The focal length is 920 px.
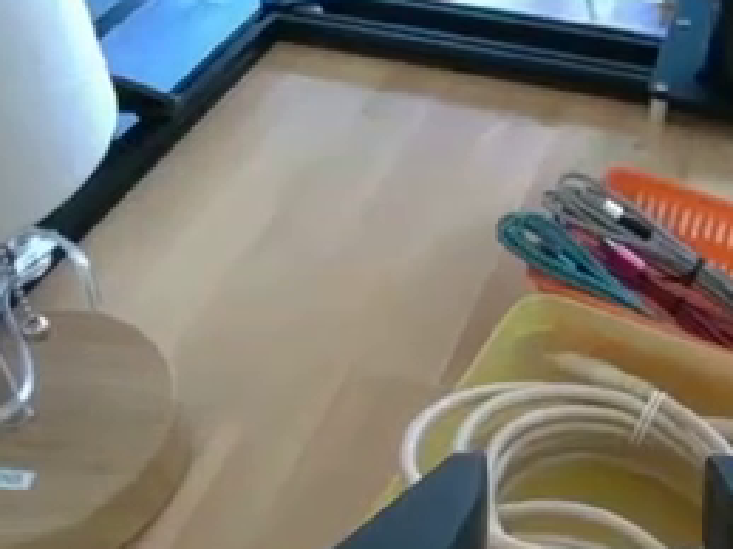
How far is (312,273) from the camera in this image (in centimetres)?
54.5

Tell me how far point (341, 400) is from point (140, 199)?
0.221m

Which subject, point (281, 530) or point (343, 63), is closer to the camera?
point (281, 530)

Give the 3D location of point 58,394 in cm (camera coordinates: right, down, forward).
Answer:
(-13.8, 5.6, 43.9)

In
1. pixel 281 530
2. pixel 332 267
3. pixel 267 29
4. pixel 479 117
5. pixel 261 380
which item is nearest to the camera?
pixel 281 530

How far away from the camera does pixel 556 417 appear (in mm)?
375

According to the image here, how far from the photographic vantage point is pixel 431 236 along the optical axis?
56.4 centimetres

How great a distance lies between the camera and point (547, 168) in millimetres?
614

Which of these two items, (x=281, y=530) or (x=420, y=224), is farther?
(x=420, y=224)

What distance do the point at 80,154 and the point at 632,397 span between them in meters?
0.233

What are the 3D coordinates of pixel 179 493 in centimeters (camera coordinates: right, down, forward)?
(-8.4, 10.1, 43.3)

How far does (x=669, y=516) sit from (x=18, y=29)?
30.8 centimetres

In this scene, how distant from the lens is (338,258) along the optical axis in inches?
21.77

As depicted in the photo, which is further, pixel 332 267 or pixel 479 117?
pixel 479 117

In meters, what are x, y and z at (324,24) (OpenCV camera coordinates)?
(-0.030, -0.196, 0.748)

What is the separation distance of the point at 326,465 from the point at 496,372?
0.321ft

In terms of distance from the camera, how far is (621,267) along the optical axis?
0.444 metres

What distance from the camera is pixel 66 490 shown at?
0.399m

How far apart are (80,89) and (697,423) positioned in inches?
10.39

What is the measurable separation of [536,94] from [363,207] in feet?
0.607

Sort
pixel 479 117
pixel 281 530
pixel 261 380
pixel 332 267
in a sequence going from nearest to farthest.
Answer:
pixel 281 530
pixel 261 380
pixel 332 267
pixel 479 117

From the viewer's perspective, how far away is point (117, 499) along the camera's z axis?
1.309 feet

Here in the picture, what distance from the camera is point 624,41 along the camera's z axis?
707 mm
